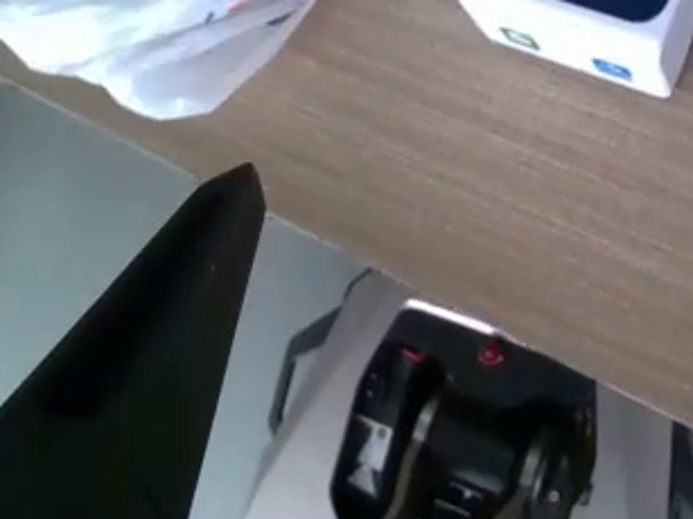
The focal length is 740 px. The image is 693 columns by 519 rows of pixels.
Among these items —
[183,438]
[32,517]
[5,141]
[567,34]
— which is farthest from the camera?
[5,141]

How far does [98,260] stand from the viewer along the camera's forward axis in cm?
148.5

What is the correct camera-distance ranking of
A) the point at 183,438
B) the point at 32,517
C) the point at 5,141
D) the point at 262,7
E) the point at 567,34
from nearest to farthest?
the point at 32,517
the point at 183,438
the point at 567,34
the point at 262,7
the point at 5,141

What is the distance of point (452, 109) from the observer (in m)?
0.369

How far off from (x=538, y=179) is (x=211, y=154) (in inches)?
7.89

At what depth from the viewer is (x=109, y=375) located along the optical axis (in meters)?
0.089

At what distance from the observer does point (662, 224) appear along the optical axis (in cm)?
31.3

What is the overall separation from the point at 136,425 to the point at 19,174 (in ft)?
5.410

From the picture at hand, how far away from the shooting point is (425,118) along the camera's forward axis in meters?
0.376

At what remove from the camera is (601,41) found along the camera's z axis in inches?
11.28

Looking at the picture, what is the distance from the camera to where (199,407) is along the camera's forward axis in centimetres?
10.5

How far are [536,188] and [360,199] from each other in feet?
0.319

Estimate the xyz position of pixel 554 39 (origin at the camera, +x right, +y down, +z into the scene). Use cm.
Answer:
(9.1, -9.7, 30.9)

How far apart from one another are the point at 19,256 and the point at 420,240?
1.384m

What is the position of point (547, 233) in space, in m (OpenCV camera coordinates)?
(0.096, -0.012, 0.341)

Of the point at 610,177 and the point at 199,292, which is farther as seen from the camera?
the point at 610,177

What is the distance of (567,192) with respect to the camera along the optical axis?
336 millimetres

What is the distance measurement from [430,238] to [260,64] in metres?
0.134

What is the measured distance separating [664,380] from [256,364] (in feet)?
3.398

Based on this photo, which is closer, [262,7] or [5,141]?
[262,7]

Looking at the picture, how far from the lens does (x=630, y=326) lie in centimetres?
32.1

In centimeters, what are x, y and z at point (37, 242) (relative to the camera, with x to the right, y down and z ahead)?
(-58.7, -3.7, 156.9)

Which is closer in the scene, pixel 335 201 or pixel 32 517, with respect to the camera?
pixel 32 517
